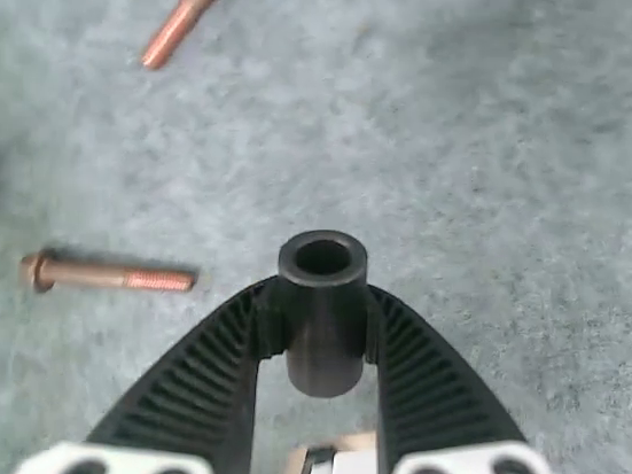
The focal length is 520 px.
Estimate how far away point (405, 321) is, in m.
0.115
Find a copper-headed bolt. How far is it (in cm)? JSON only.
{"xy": [40, 269], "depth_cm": 23.3}
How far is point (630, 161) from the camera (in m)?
0.224
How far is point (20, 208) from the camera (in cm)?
24.0
